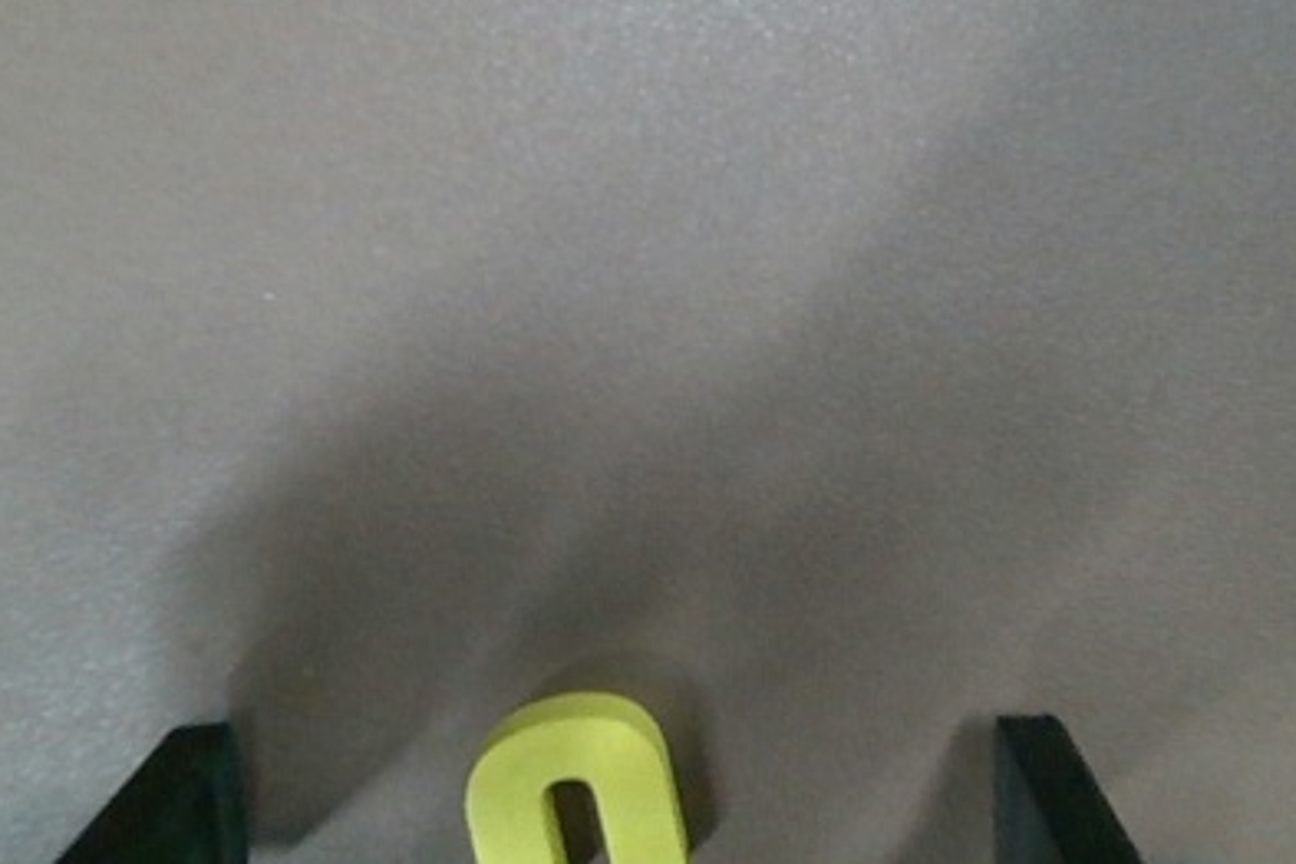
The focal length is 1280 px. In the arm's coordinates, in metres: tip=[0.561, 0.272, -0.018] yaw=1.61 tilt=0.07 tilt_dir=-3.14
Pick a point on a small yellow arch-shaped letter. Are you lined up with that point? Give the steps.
Small yellow arch-shaped letter: at (585, 743)
Going straight down, the gripper lands at: (622, 736)
Offset right in the image ≈ -0.003 m
Offset up in the image ≈ 0.009 m
Image right, in the arm's axes = (cos(yaw), sin(yaw)) = (cos(1.61), sin(1.61)) = (-0.039, 0.999)
Image up, in the arm's axes = (-sin(yaw), cos(yaw)) = (-0.999, -0.039)
Move = offset right × image right + offset up × image up = -0.003 × (-0.039, 0.999) + 0.009 × (-0.999, -0.039) = (-0.009, -0.003) m
Goal = tip + move = (0.561, 0.272) + (-0.009, -0.003) = (0.552, 0.269) m
Distance to move = √((-0.009)² + (-0.003)²) = 0.009 m
Lined up (within 0.02 m)? 0.009 < 0.02, so yes
